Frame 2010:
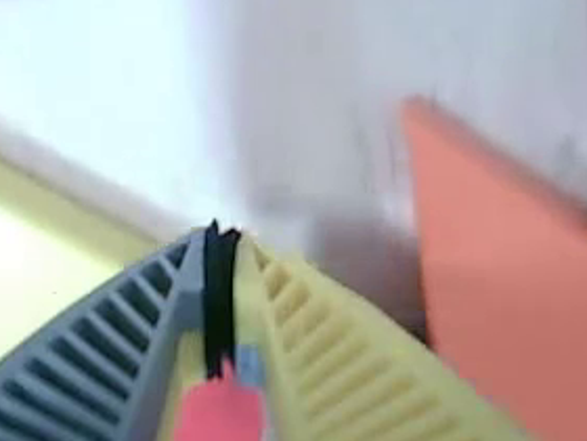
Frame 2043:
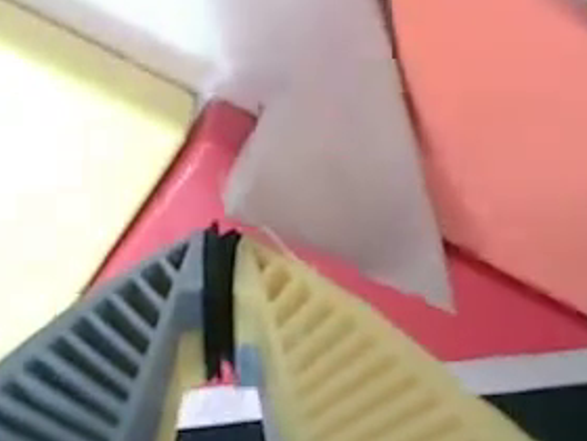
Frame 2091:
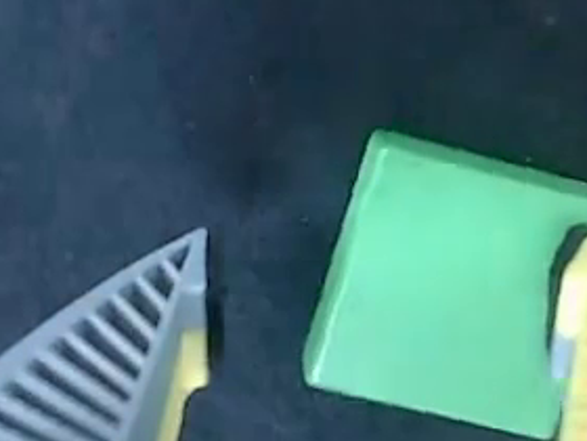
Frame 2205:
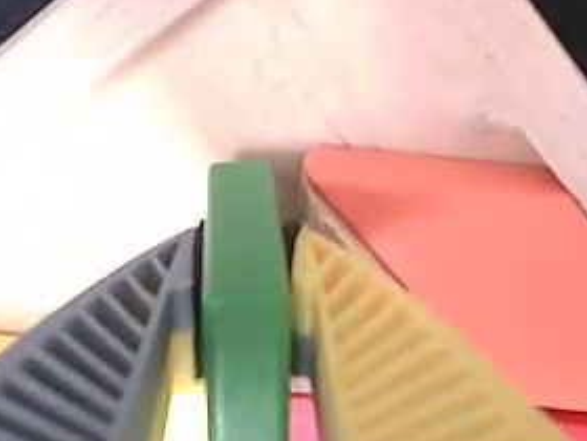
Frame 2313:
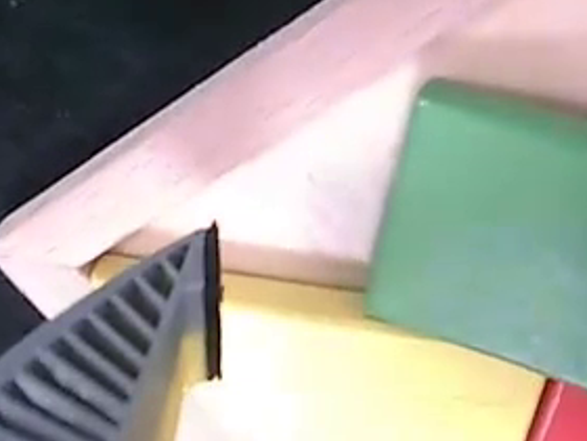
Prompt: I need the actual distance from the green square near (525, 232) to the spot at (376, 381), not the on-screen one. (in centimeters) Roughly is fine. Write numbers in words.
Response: Four centimetres

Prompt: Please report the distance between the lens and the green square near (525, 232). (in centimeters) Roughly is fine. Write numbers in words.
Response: Thirteen centimetres

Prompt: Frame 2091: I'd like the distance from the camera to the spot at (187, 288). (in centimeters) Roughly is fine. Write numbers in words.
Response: Eleven centimetres

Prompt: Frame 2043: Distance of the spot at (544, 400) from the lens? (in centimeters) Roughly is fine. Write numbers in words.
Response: Eighteen centimetres

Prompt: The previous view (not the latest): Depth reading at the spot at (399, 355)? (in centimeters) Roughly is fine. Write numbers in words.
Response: Ten centimetres

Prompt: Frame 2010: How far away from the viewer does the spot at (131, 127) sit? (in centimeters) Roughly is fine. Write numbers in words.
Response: Thirteen centimetres

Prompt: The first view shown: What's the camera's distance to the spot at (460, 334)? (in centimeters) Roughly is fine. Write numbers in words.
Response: Fifteen centimetres

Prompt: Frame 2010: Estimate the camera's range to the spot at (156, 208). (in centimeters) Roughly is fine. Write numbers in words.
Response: Fourteen centimetres

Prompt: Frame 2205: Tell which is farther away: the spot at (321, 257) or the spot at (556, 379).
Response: The spot at (556, 379)

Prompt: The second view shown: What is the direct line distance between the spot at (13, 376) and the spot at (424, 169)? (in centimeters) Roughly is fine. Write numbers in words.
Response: Six centimetres

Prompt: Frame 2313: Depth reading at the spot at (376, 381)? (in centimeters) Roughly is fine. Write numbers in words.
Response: Fifteen centimetres

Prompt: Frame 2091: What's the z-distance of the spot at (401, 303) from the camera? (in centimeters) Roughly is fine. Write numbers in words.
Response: Thirteen centimetres

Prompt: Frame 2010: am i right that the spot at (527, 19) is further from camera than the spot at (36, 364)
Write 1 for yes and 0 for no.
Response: 1

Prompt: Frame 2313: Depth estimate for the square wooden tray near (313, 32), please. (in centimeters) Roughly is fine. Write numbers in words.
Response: Thirteen centimetres

